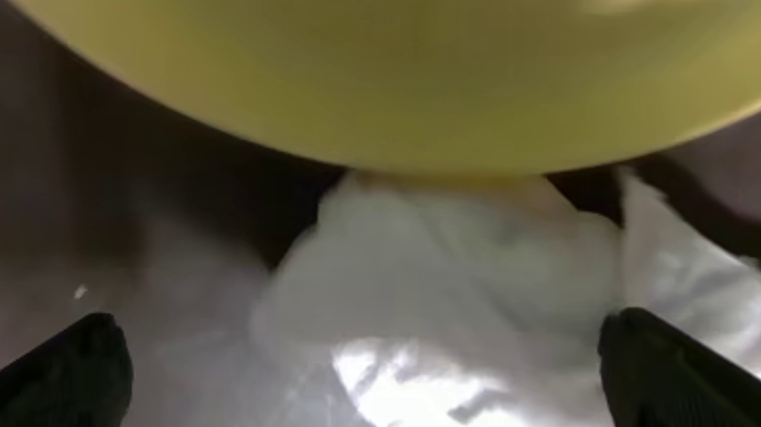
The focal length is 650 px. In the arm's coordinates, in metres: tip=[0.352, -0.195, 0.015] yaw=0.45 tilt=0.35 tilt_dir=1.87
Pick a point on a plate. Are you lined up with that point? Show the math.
Plate: pixel (384, 54)
Spot straight below the gripper: (353, 337)
Offset right in the image: about 0.005 m
Offset up in the image: about 0.043 m
Image right, in the arm's axes = (cos(yaw), sin(yaw)) = (cos(0.45), sin(0.45)) = (0.900, 0.435)
Image up, in the arm's axes = (-sin(yaw), cos(yaw)) = (-0.435, 0.900)
Move = offset right * image right + offset up * image up = 0.005 * (0.900, 0.435) + 0.043 * (-0.435, 0.900) = (-0.014, 0.041) m
Goal = tip + move = (0.352, -0.195) + (-0.014, 0.041) = (0.338, -0.154) m
Distance to move = sqrt((-0.014)^2 + 0.041^2) = 0.043 m
Lined up (within 0.02 m)? 0.043 >= 0.02, so no
